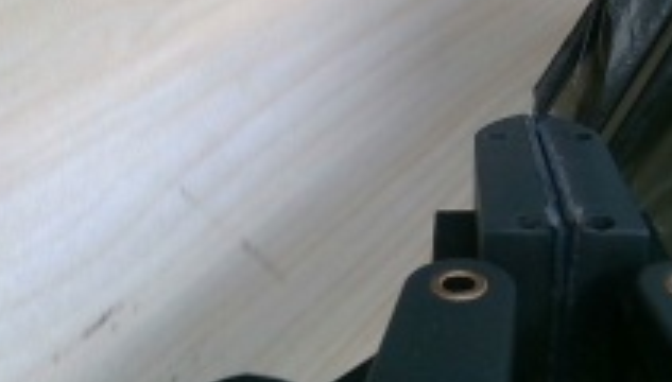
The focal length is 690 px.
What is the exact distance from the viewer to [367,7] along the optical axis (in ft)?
0.960

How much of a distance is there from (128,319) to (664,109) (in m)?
0.157

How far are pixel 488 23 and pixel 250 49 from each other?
108 millimetres

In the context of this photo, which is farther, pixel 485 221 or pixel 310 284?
pixel 310 284

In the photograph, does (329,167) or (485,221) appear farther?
(329,167)

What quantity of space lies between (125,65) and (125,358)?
0.335 ft

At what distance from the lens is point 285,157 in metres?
0.249

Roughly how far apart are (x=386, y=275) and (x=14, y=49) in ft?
0.475

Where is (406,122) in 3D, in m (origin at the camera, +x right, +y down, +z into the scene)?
(0.027, -0.026, 0.267)

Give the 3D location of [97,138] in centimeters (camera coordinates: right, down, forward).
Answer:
(-7.5, -1.8, 24.0)

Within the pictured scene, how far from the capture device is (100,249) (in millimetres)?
222

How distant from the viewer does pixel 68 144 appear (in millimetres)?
237

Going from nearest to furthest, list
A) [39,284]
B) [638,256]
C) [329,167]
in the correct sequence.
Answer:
[638,256], [39,284], [329,167]

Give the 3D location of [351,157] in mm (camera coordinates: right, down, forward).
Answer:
(7, -12, 254)

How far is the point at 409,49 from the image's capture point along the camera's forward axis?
0.937 ft

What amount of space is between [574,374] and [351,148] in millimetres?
179

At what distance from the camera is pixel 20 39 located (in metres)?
0.253

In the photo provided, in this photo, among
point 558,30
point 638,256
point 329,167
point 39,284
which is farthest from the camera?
point 558,30

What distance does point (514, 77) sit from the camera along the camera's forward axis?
0.290m

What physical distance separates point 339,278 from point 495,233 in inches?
6.04

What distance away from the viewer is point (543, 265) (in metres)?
0.080

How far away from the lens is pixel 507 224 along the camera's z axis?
0.081 meters
